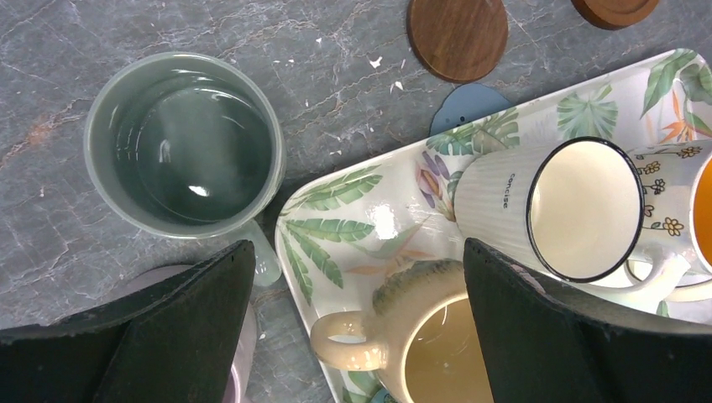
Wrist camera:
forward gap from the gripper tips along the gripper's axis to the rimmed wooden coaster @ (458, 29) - 21.3 centimeters.
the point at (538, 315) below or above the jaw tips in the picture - Below.
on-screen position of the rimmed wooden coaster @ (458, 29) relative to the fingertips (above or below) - Above.
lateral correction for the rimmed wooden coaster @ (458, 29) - Right.
